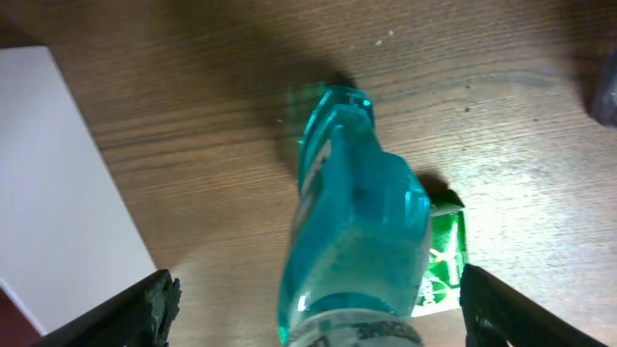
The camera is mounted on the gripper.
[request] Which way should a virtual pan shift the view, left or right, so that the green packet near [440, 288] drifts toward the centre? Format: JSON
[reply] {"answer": "right"}
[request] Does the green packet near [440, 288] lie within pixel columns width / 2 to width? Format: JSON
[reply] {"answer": "yes"}
